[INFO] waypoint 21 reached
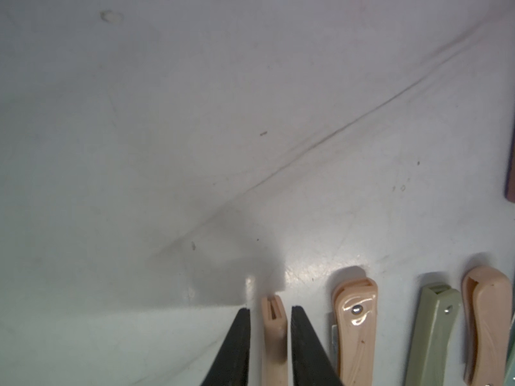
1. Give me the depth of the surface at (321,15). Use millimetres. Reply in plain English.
The camera's distance to the surface at (321,15) comes out to 76 millimeters.
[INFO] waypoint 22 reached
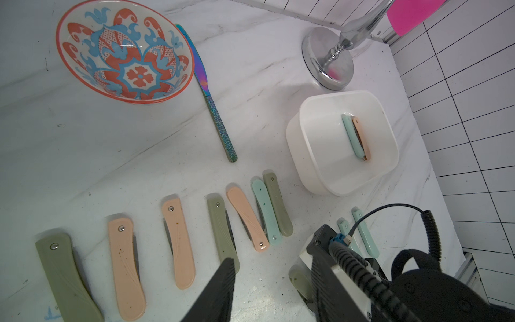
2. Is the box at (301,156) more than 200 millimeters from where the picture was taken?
yes
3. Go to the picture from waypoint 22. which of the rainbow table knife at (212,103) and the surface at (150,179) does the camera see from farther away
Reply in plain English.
Of the two, the rainbow table knife at (212,103) and the surface at (150,179), the farther is the rainbow table knife at (212,103).
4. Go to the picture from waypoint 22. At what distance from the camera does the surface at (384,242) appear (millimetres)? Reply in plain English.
Seen from the camera, the surface at (384,242) lies at a depth of 399 millimeters.
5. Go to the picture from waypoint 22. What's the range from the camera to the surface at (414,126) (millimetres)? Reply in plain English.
The distance between the lens and the surface at (414,126) is 602 millimeters.
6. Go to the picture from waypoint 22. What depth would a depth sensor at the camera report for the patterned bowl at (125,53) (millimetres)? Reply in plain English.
The camera is separated from the patterned bowl at (125,53) by 234 millimeters.
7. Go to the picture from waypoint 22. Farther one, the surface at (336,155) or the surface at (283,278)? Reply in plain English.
Of the surface at (336,155) and the surface at (283,278), the one sitting further away is the surface at (336,155).
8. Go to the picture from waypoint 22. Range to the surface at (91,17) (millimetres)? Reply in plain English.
The z-distance from the camera to the surface at (91,17) is 197 millimeters.
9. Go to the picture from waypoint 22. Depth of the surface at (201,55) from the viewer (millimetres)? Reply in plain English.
The range from the camera to the surface at (201,55) is 300 millimeters.
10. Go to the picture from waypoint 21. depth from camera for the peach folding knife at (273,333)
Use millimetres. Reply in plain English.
Looking through the camera, the peach folding knife at (273,333) is about 79 millimeters away.
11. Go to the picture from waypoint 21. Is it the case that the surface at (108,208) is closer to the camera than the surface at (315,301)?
yes
